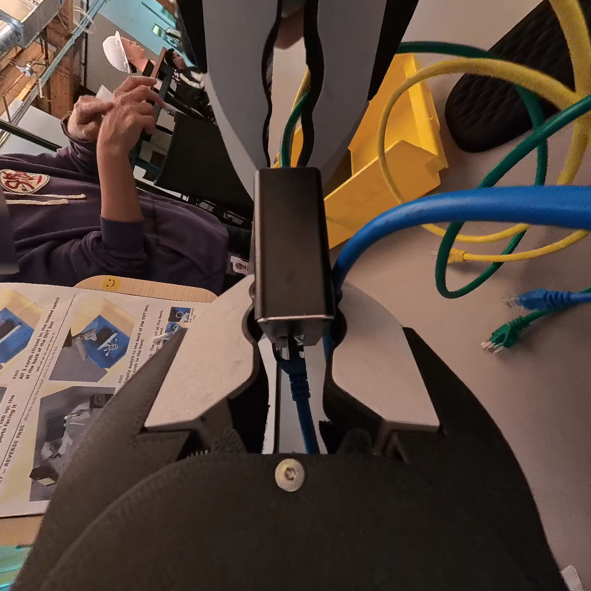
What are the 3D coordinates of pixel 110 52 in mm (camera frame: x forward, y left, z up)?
(2250, 1589, 2095)

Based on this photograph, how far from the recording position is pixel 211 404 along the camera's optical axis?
6.7 centimetres

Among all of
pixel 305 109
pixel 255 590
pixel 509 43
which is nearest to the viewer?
pixel 255 590

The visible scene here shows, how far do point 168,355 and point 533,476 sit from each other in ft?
0.890

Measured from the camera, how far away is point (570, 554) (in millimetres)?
166

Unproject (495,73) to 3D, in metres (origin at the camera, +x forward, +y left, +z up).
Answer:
(0.103, -0.081, 0.090)

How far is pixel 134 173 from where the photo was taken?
3.273 metres

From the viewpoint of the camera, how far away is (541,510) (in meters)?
0.181

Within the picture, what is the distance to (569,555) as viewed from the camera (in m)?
0.166

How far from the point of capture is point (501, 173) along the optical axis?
0.435ft

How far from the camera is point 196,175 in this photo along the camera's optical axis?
97.0 cm

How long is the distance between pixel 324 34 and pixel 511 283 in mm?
249

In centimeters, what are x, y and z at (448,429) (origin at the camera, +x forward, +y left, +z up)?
(6.0, -3.7, -3.2)

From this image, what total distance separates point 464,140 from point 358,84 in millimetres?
270

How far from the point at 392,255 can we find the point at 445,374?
0.298 m

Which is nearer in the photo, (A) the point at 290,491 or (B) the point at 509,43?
(A) the point at 290,491

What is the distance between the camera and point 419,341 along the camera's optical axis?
8.6cm

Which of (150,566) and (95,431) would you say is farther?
(95,431)

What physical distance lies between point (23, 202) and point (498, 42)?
0.867 meters

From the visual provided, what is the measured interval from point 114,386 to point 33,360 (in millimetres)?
107

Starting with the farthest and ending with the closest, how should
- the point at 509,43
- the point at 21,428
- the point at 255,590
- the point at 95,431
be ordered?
the point at 21,428, the point at 509,43, the point at 95,431, the point at 255,590

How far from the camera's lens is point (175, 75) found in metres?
3.218

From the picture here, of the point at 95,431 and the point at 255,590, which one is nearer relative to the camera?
the point at 255,590
